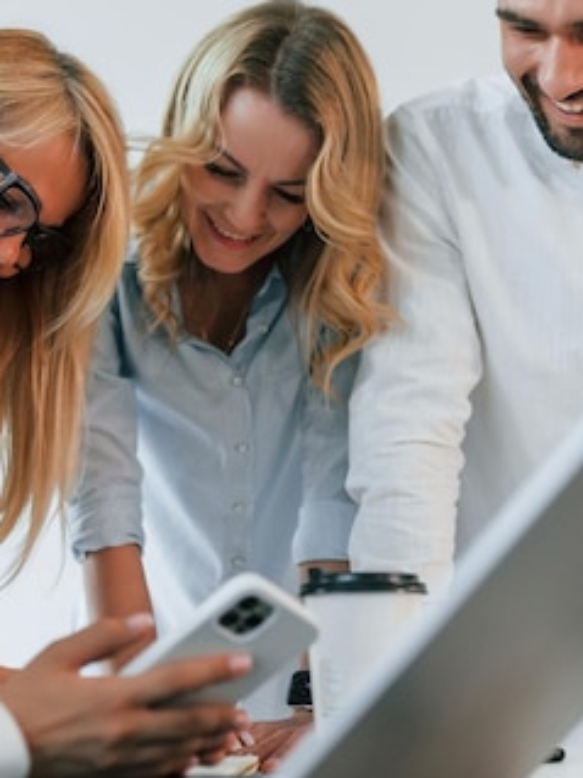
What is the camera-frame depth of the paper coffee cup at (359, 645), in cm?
105.5
